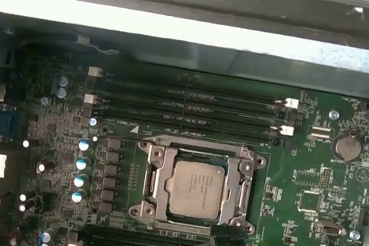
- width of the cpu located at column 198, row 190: 4.5cm
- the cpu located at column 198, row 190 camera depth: 23.8cm
